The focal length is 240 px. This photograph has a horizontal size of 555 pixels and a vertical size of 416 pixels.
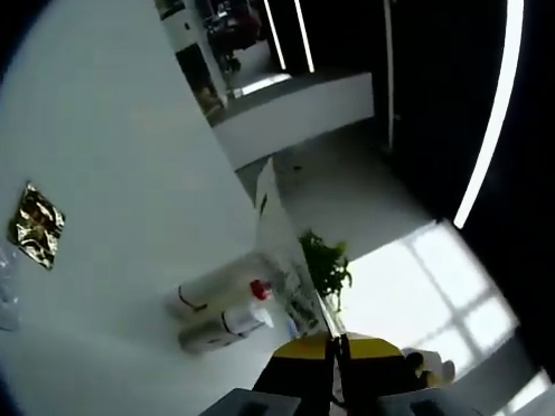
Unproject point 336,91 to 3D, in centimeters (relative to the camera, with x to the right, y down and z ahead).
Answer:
(64.5, -146.1, 261.5)

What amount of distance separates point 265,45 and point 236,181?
4746mm

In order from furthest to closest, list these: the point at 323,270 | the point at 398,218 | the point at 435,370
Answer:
the point at 398,218, the point at 323,270, the point at 435,370

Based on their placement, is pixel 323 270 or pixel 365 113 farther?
pixel 365 113

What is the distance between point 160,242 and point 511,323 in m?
2.976

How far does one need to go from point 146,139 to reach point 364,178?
2998 mm

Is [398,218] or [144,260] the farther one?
[398,218]

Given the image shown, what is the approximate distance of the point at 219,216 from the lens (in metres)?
0.716

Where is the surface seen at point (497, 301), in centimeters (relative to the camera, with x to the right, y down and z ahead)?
(227.6, 95.8, 153.8)

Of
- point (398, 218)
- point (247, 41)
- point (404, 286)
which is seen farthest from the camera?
point (247, 41)

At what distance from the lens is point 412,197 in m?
2.654

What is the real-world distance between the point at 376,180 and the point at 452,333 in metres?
2.138

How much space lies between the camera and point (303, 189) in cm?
318.8

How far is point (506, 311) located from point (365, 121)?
138.58 inches

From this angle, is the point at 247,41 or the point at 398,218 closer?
the point at 398,218

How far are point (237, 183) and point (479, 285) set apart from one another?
2.544m

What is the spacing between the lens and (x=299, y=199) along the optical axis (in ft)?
10.224

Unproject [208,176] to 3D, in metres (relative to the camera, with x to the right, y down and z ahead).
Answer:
(-0.236, -0.110, 0.779)

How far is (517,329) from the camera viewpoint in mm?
1238

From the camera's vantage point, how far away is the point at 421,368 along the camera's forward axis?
0.175 m

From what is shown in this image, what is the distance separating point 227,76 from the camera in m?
3.415

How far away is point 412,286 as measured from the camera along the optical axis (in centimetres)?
203.1

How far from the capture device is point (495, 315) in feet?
4.798
